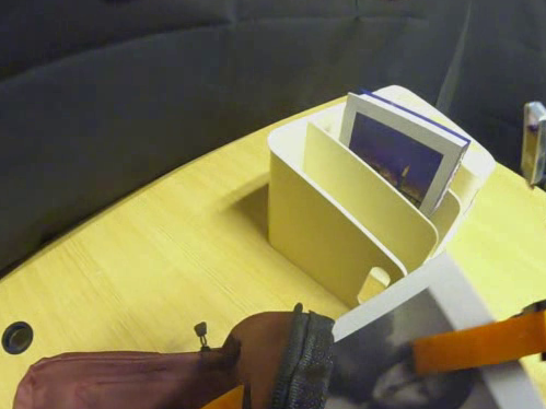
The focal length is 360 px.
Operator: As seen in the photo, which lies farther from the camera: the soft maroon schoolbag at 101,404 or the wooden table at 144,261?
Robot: the wooden table
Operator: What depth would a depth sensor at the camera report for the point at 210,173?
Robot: ~63.1 cm
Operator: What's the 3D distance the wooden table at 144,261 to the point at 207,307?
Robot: ~12.5 cm
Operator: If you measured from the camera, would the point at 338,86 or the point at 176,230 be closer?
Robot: the point at 176,230
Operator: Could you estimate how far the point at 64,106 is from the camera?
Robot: ~34.1 cm
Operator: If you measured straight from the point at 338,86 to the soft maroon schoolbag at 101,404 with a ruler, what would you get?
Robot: ~78.7 cm
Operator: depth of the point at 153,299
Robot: ~42.8 cm
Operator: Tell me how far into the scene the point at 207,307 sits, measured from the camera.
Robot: ~42.7 cm
